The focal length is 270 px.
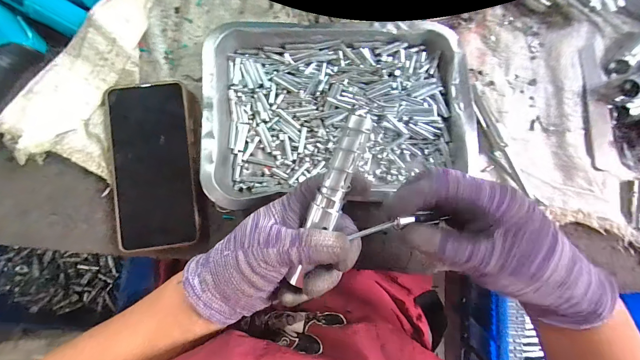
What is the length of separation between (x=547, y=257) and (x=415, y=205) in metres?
0.077

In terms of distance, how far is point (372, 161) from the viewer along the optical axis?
0.278m

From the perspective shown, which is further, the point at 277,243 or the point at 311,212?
the point at 311,212

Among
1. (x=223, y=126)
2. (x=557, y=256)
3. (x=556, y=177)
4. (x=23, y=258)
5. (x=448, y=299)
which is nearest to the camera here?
(x=557, y=256)

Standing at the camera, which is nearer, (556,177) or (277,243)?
(277,243)

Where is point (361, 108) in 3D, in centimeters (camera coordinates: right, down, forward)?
(4.2, -7.3, 27.8)

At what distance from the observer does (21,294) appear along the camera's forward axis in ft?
2.242

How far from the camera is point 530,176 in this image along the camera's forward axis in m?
0.290

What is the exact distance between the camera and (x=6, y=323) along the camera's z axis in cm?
76.1

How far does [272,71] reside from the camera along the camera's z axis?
27.9 cm

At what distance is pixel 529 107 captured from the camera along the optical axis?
302mm

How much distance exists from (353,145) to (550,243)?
130 mm

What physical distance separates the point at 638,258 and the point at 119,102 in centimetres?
55.0

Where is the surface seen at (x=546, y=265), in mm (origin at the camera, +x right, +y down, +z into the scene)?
(131, 50, 158)

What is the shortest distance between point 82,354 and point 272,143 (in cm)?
22.7

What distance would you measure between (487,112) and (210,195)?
0.285m

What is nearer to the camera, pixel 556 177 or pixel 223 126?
pixel 223 126

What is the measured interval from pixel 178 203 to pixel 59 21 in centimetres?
21.5

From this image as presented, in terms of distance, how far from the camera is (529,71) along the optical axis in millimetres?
307

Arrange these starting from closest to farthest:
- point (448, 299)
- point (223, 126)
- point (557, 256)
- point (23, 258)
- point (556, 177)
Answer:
point (557, 256) → point (223, 126) → point (556, 177) → point (448, 299) → point (23, 258)

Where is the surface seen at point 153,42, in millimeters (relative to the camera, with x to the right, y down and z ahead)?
(-178, -146, 291)

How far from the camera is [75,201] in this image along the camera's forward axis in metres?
0.272

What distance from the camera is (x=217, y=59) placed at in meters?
0.259
